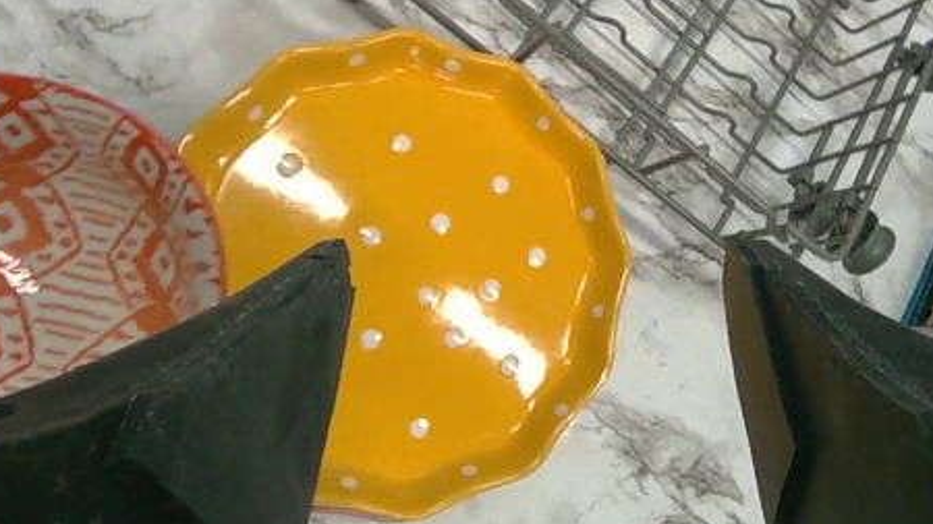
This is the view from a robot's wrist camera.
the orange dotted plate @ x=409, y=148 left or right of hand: left
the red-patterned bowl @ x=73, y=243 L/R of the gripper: left
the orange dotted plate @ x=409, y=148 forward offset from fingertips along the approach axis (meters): 0.149
